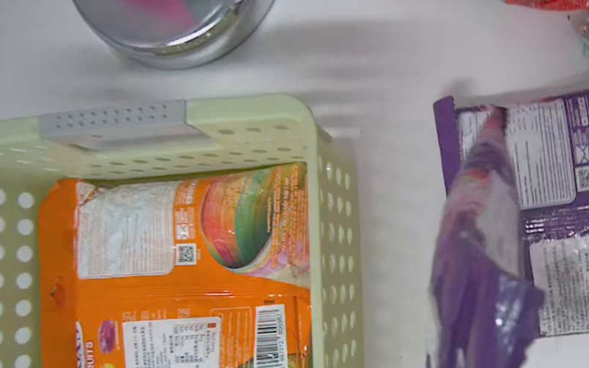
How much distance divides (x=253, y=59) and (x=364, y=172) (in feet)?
0.342

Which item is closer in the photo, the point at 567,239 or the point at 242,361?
the point at 567,239

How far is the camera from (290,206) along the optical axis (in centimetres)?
29.2

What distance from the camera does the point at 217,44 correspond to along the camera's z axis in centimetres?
35.4

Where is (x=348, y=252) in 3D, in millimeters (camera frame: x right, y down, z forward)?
(31, 36, 272)

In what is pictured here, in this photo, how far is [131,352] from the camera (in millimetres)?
317

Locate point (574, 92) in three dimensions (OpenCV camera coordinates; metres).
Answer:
(0.161, -0.051, 0.259)

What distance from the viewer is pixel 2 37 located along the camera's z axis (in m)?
0.422

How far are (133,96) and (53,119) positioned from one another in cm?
9.4

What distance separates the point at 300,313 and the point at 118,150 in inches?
5.12

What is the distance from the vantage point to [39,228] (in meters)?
0.350

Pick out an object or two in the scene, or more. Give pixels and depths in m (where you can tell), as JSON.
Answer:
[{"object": "purple candy bag", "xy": [478, 299]}, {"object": "basket", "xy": [337, 262], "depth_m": 0.253}]

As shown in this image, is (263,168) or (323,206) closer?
(323,206)

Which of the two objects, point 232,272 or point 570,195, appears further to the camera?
point 232,272

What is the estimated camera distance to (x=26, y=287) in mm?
342

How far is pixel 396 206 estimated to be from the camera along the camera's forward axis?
0.299m

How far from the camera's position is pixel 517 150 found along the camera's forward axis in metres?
0.266

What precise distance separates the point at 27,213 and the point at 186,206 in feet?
0.329
